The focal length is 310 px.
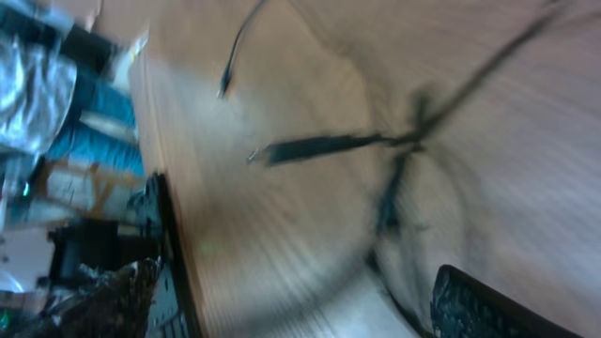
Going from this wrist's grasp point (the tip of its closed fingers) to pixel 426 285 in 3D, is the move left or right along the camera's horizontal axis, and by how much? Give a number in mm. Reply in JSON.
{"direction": "right", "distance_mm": 109}

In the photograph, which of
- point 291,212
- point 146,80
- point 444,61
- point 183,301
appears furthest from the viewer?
point 146,80

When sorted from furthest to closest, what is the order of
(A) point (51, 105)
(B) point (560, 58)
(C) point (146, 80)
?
1. (A) point (51, 105)
2. (C) point (146, 80)
3. (B) point (560, 58)

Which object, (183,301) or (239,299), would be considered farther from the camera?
(183,301)

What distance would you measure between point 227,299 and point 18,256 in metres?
0.22

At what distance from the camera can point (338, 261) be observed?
1.014 feet

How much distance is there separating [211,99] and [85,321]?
1.623ft

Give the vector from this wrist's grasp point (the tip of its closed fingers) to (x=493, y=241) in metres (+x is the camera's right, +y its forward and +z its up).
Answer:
(0.152, 0.139, -0.023)

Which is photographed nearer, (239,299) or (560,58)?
(560,58)

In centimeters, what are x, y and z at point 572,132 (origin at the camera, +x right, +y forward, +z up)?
(20.0, 22.0, 2.5)

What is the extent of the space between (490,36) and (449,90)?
0.06 meters

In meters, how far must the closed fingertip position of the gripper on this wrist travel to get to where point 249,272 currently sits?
0.30

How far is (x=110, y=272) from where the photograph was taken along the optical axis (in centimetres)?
36.9

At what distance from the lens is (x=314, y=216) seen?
1.115ft

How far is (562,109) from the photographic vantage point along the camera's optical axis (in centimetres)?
22.7

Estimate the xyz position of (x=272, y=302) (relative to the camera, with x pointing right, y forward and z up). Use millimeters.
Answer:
(-29, 347, -155)

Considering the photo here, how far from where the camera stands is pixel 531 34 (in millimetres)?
251

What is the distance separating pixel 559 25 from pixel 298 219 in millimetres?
292

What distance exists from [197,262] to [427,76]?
15.19 inches

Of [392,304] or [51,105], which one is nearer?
[392,304]

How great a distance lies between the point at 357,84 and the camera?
1.133 feet

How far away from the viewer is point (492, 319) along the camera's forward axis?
67 mm

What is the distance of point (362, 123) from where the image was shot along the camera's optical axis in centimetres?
32.9

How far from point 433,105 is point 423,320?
0.19 m

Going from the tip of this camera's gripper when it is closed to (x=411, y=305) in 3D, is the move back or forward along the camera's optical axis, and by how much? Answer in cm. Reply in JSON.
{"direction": "forward", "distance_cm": 16.4}

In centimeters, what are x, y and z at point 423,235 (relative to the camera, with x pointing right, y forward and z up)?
(11.0, 26.6, -6.0)

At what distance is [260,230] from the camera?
0.38 metres
